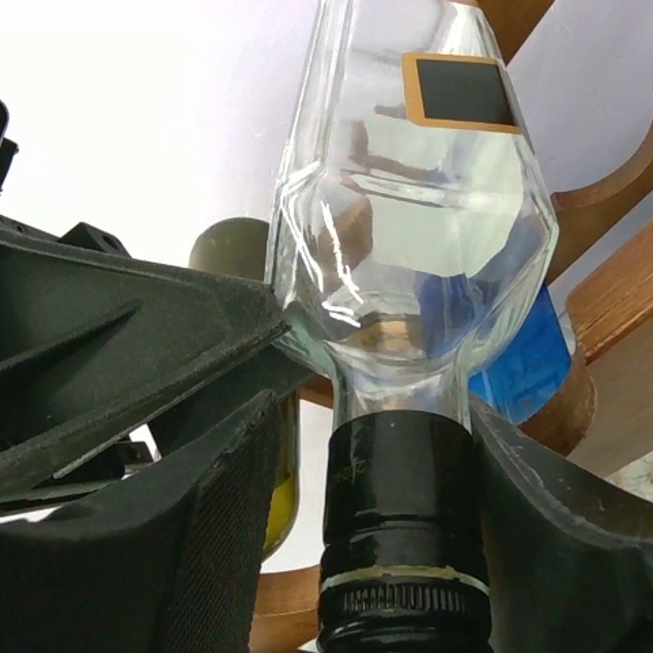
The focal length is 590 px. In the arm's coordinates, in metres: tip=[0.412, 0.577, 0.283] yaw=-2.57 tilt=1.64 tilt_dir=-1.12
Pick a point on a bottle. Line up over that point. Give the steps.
Bottle: at (414, 237)
Spot straight below the gripper: (366, 405)
Offset right in the image ≈ 0.039 m
Offset up in the image ≈ 0.015 m
Image right, in the arm's axes = (cos(yaw), sin(yaw)) = (cos(-2.57), sin(-2.57)) = (-0.841, -0.541)
Image up, in the arm's axes = (-sin(yaw), cos(yaw)) = (0.541, -0.841)
Move = offset right × image right + offset up × image up = 0.039 × (-0.841, -0.541) + 0.015 × (0.541, -0.841) = (-0.025, -0.034) m
Goal = tip + move = (0.412, 0.577) + (-0.025, -0.034) = (0.387, 0.543) m
Length of the move = √((-0.025)² + (-0.034)²) = 0.042 m
Lined up already (within 0.02 m)? 0.042 ≥ 0.02, so no
